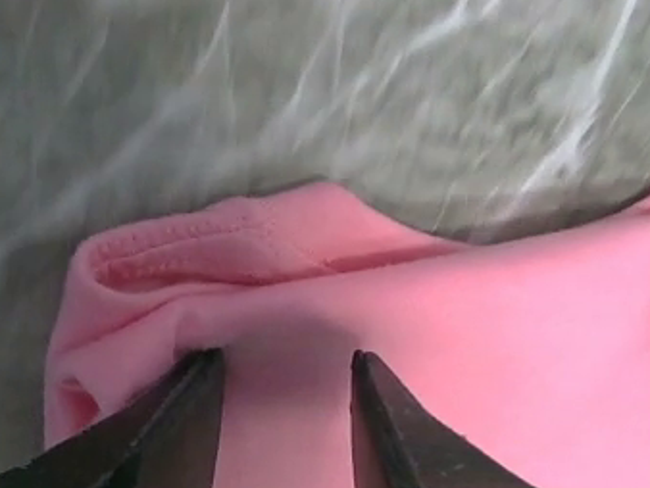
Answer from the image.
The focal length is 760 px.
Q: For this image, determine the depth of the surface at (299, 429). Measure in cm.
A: 16.0
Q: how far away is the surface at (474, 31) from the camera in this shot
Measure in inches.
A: 6.3
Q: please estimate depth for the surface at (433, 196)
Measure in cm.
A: 17.3
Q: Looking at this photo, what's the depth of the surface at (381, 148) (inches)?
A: 6.3
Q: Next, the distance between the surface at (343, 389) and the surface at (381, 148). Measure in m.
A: 0.052
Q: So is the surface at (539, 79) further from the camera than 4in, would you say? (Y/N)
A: Y
